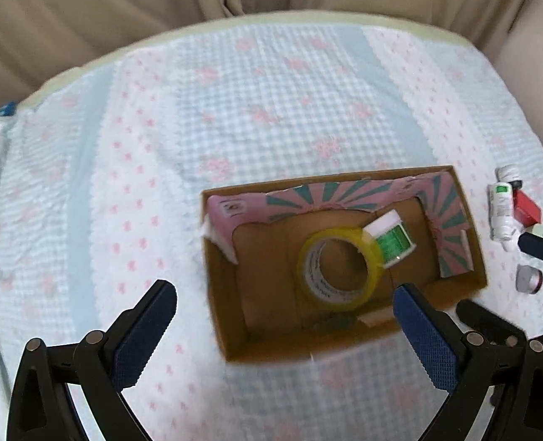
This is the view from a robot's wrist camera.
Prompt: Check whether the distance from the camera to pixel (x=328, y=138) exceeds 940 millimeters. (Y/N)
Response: N

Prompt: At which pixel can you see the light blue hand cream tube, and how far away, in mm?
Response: no light blue hand cream tube visible

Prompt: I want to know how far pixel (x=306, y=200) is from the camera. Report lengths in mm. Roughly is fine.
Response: 305 millimeters

